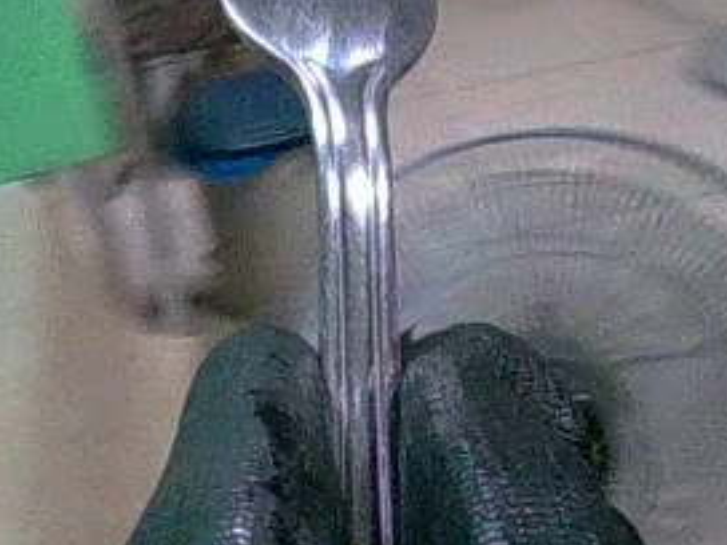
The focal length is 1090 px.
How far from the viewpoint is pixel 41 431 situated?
320mm

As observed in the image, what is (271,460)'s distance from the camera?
0.242 feet

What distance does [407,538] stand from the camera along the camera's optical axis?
76 mm

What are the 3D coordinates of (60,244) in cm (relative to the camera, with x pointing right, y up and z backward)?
(-11.9, 1.0, -41.9)

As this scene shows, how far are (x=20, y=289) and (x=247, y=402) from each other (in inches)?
12.60

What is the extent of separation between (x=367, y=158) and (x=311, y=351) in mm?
22

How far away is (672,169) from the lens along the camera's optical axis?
2.585 feet

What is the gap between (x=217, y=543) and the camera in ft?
0.213

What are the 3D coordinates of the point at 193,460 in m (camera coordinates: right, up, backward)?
(-0.012, -0.013, -0.074)

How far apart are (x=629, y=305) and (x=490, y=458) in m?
0.756

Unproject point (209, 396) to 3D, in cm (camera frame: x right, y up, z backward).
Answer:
(-1.2, -1.0, -8.4)

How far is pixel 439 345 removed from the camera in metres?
0.092

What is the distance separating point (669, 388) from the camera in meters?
0.789

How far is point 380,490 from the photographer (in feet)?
0.288

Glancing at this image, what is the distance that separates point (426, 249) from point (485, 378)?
74.6 cm

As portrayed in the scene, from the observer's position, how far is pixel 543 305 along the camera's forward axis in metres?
0.825

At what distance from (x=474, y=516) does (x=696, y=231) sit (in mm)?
747
